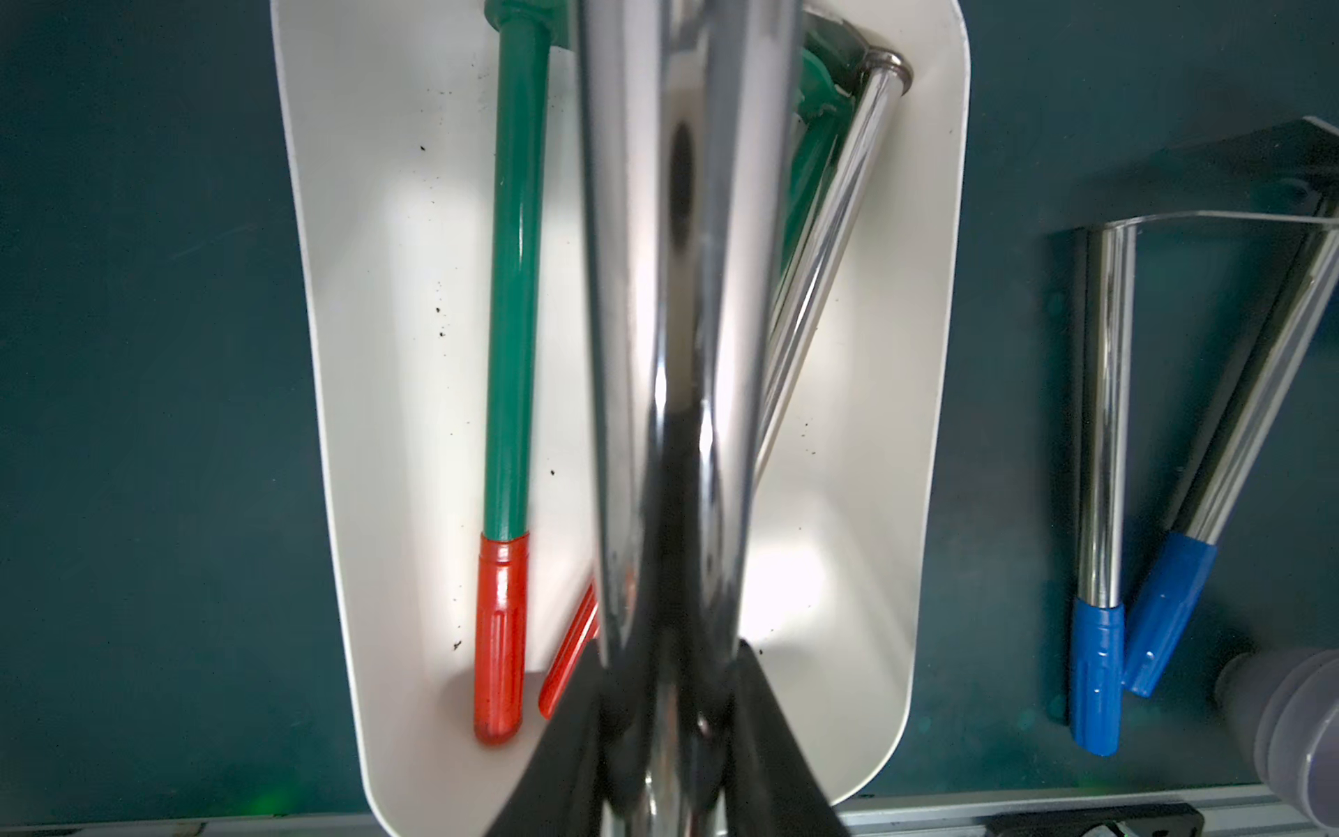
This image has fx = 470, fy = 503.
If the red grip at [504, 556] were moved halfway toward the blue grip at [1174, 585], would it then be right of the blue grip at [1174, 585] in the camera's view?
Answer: no
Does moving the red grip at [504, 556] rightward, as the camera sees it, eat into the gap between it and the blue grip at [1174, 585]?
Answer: yes
